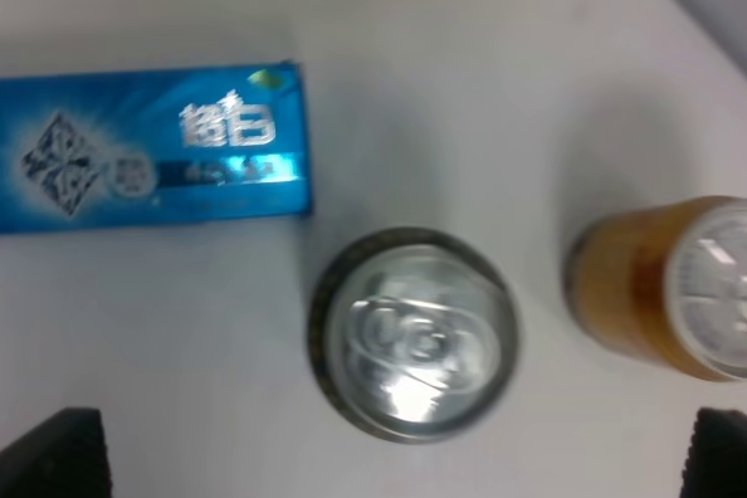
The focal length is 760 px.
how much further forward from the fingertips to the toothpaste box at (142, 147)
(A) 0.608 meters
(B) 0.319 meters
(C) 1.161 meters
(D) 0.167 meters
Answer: D
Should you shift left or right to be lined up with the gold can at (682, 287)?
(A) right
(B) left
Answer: A
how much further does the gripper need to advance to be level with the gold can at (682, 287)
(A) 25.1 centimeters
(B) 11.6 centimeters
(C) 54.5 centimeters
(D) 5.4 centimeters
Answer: B
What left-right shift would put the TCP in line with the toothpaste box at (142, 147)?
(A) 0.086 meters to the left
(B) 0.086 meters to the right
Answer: A
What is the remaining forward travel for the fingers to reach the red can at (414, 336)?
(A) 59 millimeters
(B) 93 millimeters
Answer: B
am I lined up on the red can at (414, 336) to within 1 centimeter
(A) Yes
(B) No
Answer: B
